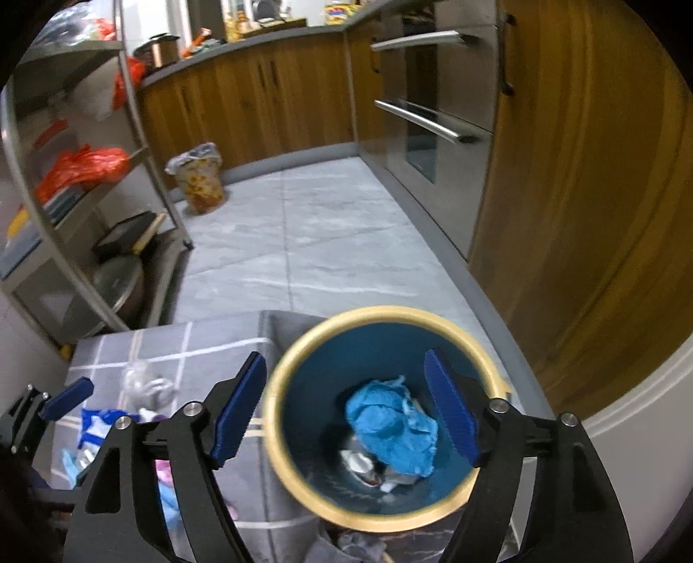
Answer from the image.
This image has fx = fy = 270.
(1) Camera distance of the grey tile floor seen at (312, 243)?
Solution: 88.2 centimetres.
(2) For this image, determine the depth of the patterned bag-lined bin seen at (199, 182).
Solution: 102.4 centimetres.
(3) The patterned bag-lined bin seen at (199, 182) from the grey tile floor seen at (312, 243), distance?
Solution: 66.7 centimetres.
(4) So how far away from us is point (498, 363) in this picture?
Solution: 52.2 centimetres.
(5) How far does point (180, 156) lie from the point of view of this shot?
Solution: 94.2 centimetres.
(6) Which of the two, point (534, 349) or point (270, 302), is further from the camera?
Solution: Point (270, 302).
